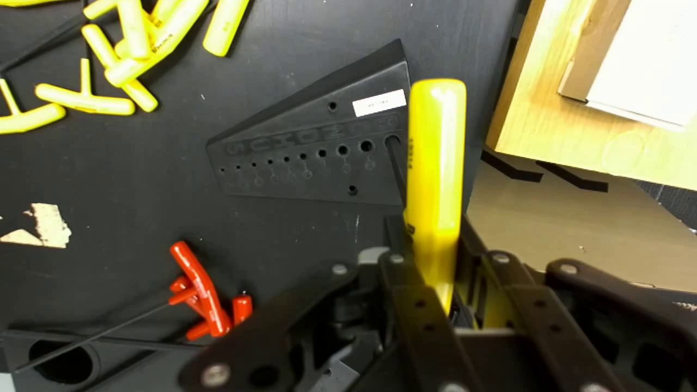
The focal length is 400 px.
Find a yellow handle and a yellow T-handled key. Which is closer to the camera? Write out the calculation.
Yellow handle: pixel (439, 94), depth ≈ 13.5 cm
Yellow T-handled key: pixel (18, 123), depth ≈ 35.8 cm
Depths: 13.5 < 35.8
Closer: yellow handle
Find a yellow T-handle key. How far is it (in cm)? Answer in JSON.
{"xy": [80, 101], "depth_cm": 35.2}
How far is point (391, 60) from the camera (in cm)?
32.4
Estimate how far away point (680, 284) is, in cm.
58.5
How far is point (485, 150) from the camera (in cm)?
90.9
